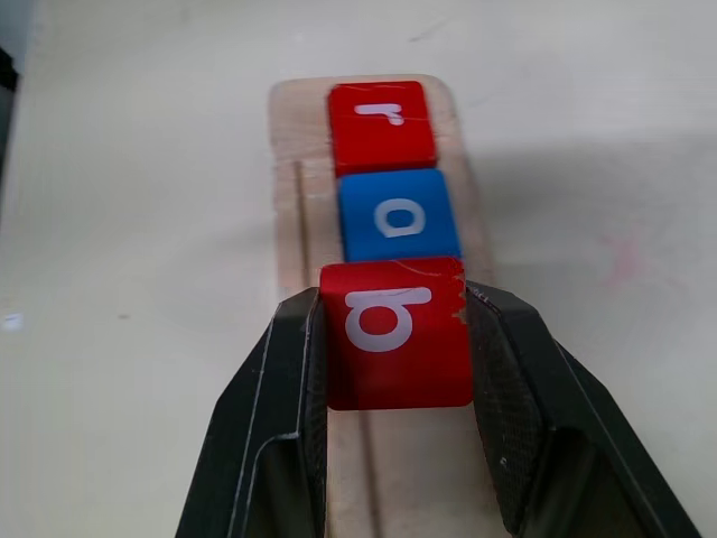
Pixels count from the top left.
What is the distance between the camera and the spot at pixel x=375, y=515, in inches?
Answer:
4.2 inches
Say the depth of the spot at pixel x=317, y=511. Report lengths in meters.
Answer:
0.069 meters
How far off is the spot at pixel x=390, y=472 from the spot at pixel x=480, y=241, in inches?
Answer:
3.1 inches
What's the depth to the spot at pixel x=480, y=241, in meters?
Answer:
0.147 meters
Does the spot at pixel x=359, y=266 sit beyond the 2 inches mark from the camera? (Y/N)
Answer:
Y
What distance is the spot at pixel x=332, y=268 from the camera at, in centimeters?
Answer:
9.9 centimeters
